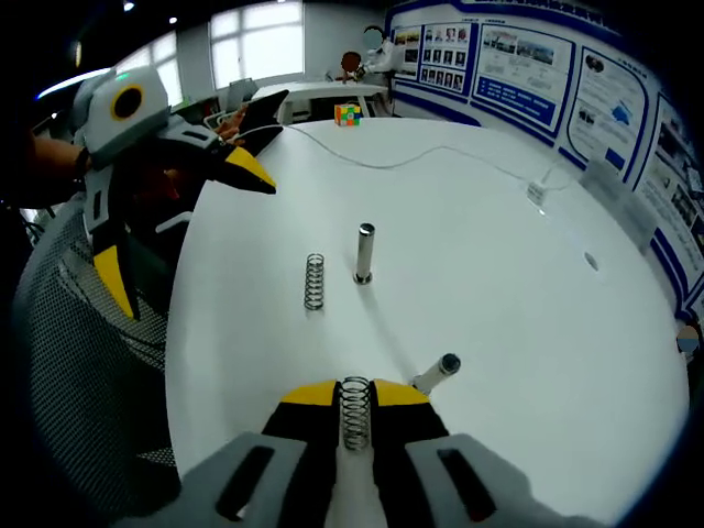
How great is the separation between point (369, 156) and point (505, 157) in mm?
417

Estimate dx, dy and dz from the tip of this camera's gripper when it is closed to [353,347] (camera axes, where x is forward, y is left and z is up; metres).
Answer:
(0.041, 0.006, 0.005)

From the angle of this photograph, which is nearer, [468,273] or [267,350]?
[267,350]

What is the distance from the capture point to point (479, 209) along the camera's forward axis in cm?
29.4

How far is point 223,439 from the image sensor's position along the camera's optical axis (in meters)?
0.111

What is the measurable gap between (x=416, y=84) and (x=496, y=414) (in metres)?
3.944

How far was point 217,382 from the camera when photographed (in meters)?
0.139

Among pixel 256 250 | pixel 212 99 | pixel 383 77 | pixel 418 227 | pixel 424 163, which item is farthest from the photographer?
pixel 212 99

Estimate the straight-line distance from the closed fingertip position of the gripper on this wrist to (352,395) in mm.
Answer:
30

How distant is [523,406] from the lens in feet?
0.419

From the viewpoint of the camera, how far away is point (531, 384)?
0.456 ft

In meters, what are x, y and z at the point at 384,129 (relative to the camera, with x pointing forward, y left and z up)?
(0.524, -0.074, 0.371)

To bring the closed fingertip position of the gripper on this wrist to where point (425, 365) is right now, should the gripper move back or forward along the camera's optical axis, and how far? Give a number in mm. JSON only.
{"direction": "forward", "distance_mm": 32}

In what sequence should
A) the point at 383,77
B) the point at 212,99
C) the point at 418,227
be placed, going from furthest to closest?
the point at 212,99 > the point at 383,77 > the point at 418,227

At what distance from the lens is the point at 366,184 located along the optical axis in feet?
1.044

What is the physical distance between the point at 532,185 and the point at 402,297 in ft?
1.207

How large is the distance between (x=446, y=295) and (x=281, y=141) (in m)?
0.479

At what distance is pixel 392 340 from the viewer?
0.560 feet

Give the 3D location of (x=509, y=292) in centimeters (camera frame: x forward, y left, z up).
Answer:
(20.2, -16.0, -2.2)

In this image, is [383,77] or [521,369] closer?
[521,369]

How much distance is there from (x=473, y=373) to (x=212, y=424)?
7.92 inches

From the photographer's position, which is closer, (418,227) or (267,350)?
(267,350)

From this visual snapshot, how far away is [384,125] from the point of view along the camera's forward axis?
1.796 feet

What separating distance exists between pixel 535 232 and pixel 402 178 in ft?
0.747

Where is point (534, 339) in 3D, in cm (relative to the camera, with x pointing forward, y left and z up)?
(16.7, -17.0, -6.6)

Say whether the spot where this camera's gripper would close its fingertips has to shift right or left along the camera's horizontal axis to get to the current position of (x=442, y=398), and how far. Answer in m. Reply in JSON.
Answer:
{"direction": "right", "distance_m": 0.058}

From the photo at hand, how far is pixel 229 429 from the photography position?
0.384 ft
